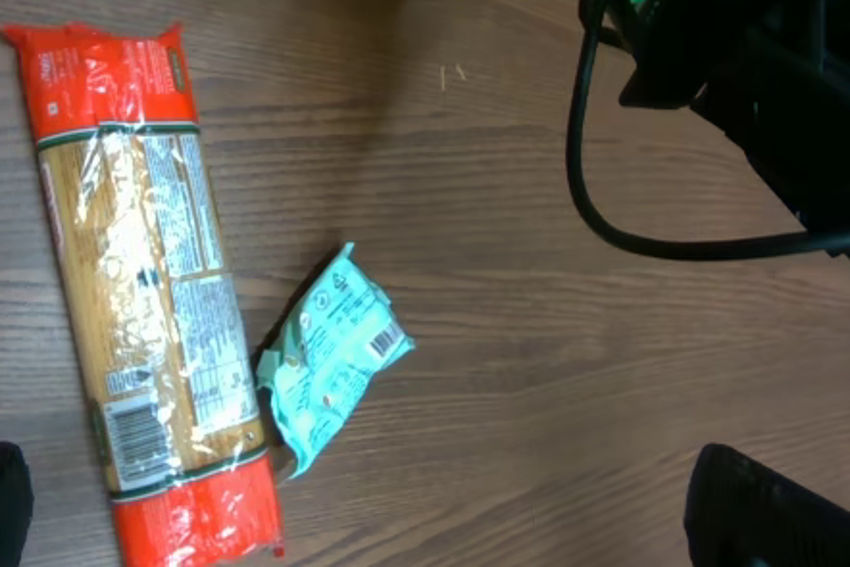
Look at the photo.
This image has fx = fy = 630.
Work out how far the gripper fingertips are from the teal packet at (343, 341). Answer: 280mm
